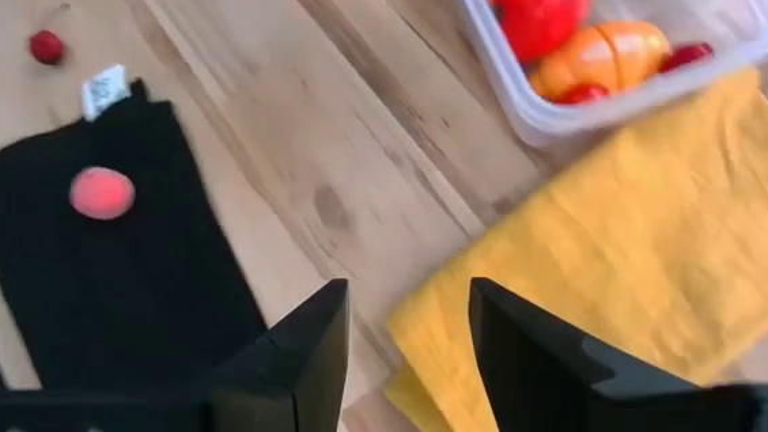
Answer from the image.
> If the small round red fruit at column 45, row 42 were slid sideways to the farther side edge of the photo, which edge would it reach, right or left?
Right.
> Does a rightward nudge carry the yellow cloth at column 646, row 247 toward the centre or away from the centre of the image?
Away from the centre.
> Measuring the gap starting at the gripper and ending at the small round red fruit at column 45, row 42, which direction would the ruler point, from the camera's view, right or left?
Left.
